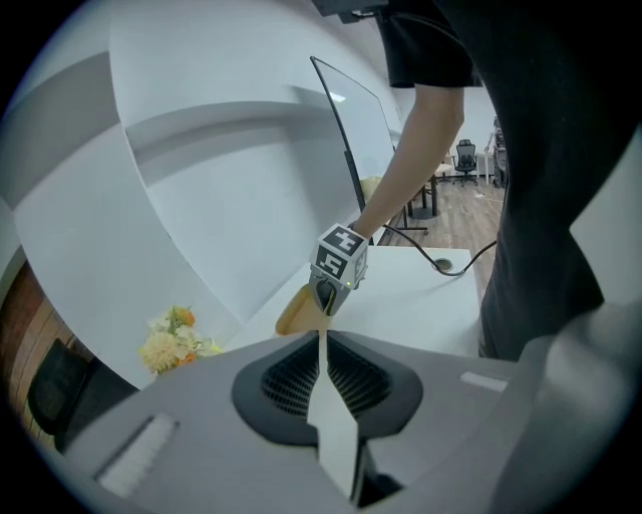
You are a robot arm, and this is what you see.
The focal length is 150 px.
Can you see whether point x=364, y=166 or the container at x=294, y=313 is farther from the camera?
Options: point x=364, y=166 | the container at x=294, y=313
point x=364, y=166

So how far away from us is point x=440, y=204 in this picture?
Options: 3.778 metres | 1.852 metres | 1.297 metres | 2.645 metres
2.645 metres

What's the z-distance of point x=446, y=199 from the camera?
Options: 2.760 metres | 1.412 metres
2.760 metres

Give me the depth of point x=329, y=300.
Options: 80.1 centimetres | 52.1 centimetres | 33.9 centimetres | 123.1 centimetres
33.9 centimetres

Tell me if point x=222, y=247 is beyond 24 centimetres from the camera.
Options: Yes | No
Yes

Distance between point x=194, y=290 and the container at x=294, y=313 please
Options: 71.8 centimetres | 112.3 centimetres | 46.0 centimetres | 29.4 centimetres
29.4 centimetres

